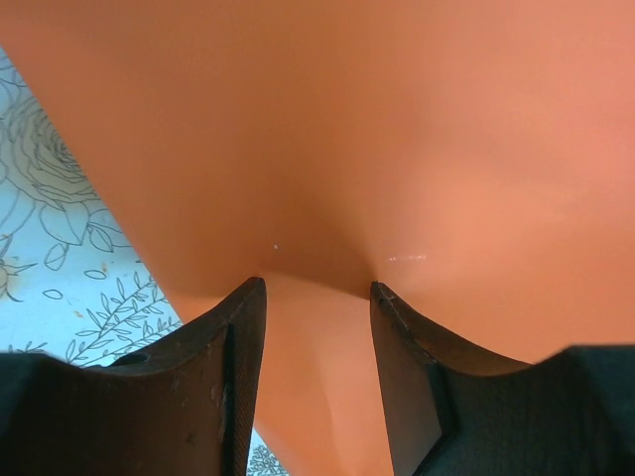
Prompt: If I drew a straight line from the spot at (177,318) to the spot at (350,341), how long would it be? (Unit: inches)
Response: 3.1 in

Prompt: Which of the spot at (607,36) and the spot at (180,436) is at the front, depth-wise?
Response: the spot at (180,436)

Prompt: What's the distance from my viewpoint to the spot at (350,341)? (Unit: inches)
Response: 7.0 in

